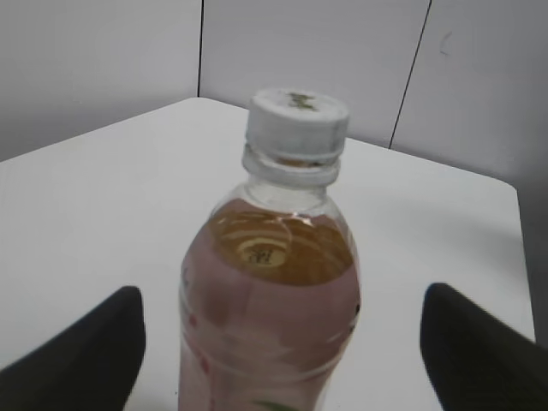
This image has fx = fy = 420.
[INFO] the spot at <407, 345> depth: 31 centimeters
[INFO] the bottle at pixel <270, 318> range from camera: 11 centimeters
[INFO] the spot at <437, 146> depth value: 64 centimeters
